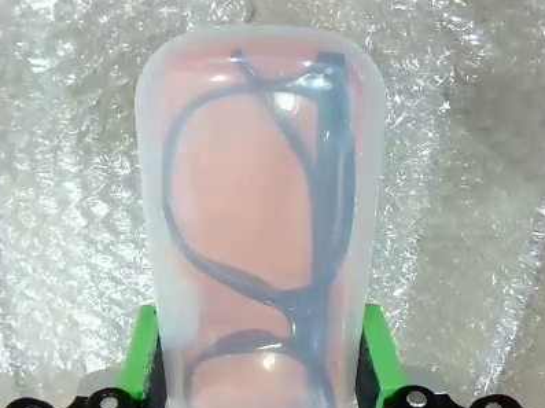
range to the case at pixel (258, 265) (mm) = 126
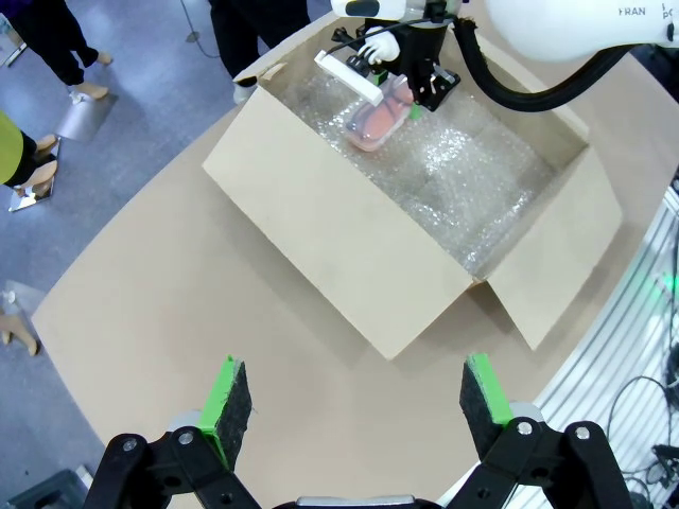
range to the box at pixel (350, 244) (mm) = 409
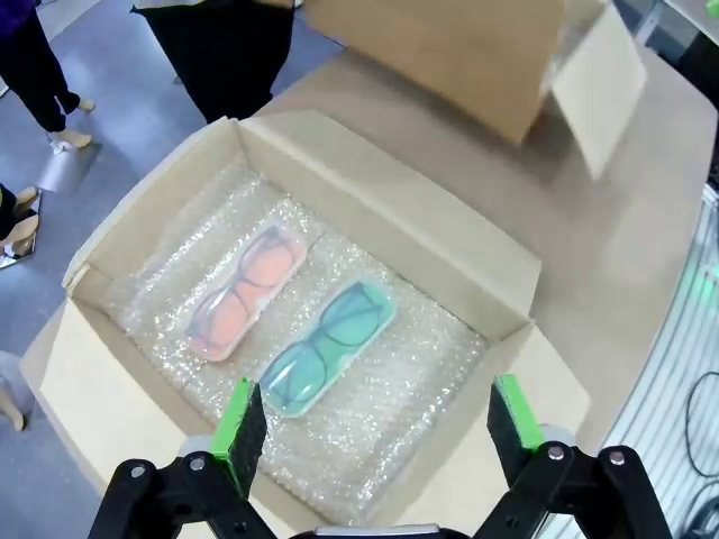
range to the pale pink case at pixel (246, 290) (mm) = 433
